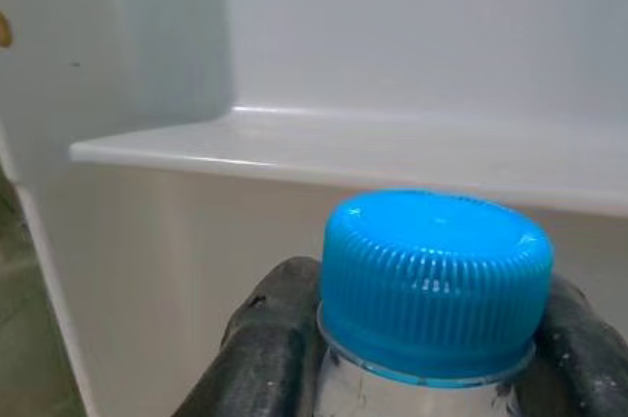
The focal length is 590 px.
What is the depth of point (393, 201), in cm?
7.9
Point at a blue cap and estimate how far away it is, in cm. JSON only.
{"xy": [435, 281], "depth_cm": 6.4}
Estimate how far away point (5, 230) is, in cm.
50.3
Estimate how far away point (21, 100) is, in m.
0.26
